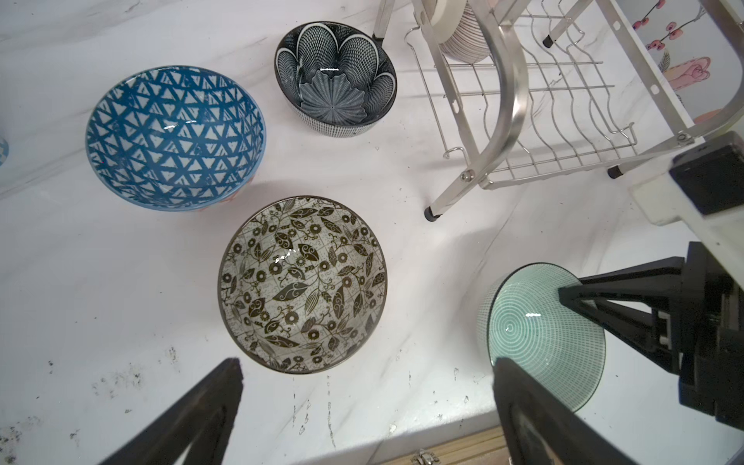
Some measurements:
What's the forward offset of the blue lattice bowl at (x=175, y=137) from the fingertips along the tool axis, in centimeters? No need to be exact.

18 cm

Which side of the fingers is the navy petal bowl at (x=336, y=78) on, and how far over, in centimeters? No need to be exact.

Left: 3 cm

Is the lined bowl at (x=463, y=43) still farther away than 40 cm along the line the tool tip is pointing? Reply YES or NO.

NO

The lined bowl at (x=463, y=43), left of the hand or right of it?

Right

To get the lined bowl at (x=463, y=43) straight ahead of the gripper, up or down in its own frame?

Up

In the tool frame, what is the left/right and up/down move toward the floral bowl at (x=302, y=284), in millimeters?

Left: 56 mm, down: 59 mm

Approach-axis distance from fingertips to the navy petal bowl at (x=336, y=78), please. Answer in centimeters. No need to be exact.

27 cm

